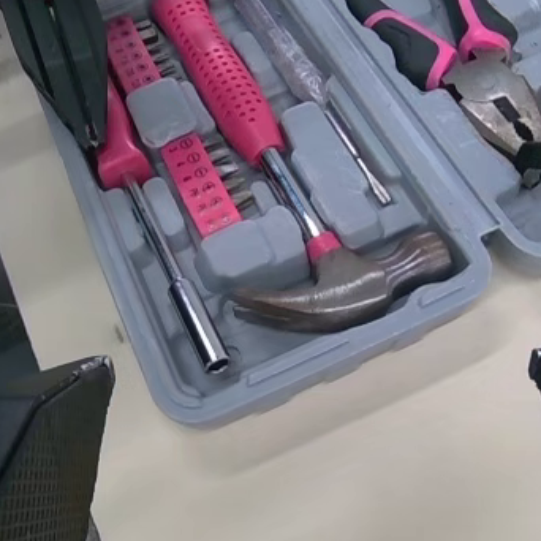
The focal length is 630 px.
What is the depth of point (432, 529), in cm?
19.4
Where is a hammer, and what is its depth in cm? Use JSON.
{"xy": [356, 290], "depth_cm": 20.6}
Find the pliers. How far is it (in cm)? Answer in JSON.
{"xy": [497, 98], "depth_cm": 23.4}
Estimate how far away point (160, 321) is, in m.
0.218
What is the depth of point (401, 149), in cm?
22.6
